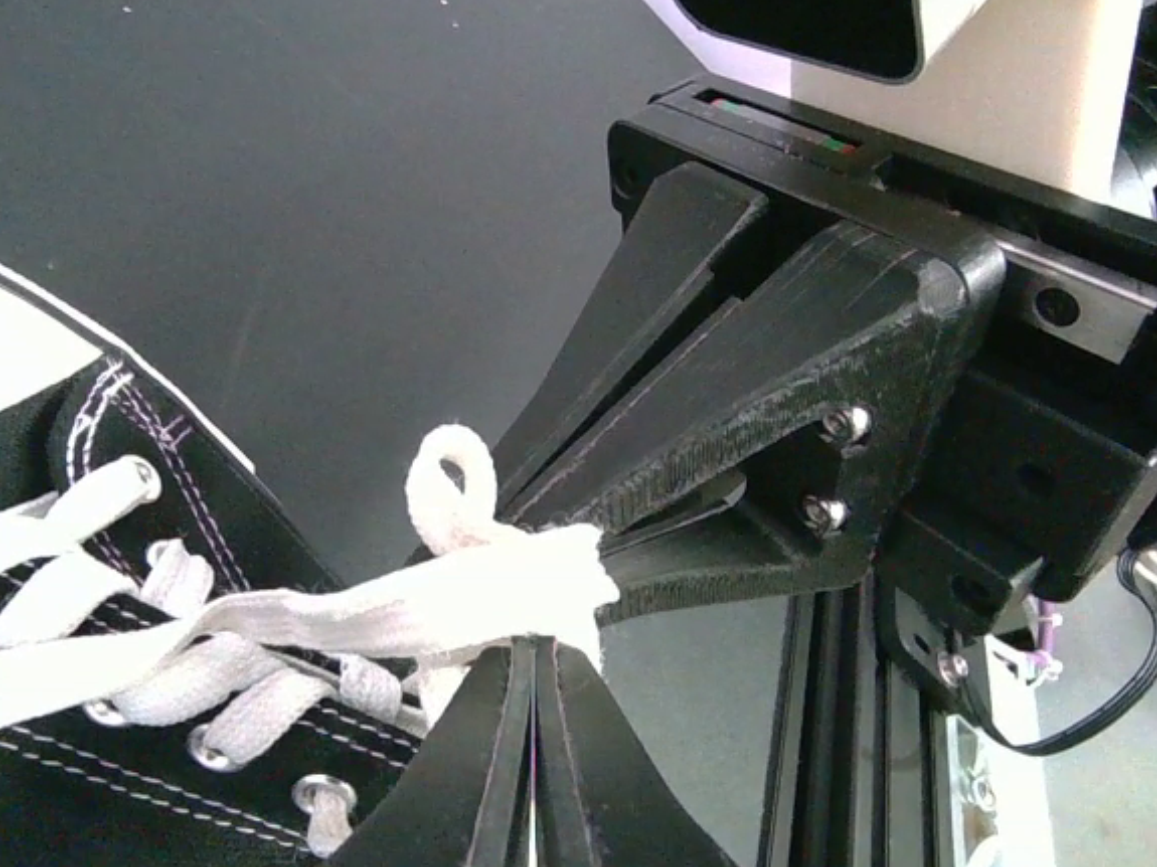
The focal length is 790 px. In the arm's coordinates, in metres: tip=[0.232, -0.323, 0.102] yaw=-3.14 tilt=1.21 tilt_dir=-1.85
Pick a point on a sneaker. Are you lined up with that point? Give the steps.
Sneaker: at (137, 697)
Where the gripper would land if it went straight down: (341, 776)
Offset right in the picture ≈ -0.035 m
Offset up in the picture ≈ 0.005 m
Picture right, in the arm's axes = (cos(yaw), sin(yaw)) = (cos(-3.14), sin(-3.14)) = (-1.000, -0.002)
Picture up, in the arm's axes = (-sin(yaw), cos(yaw)) = (0.002, -1.000)
Move = offset right × picture right + offset up × picture up = -0.035 × (-1.000, -0.002) + 0.005 × (0.002, -1.000) = (0.035, -0.005) m
New position = tip + move = (0.232, -0.323) + (0.035, -0.005) = (0.267, -0.328) m
Length of the move = √(0.035² + (-0.005)²) = 0.035 m
Lined up (within 0.02 m)? 0.035 ≥ 0.02, so no
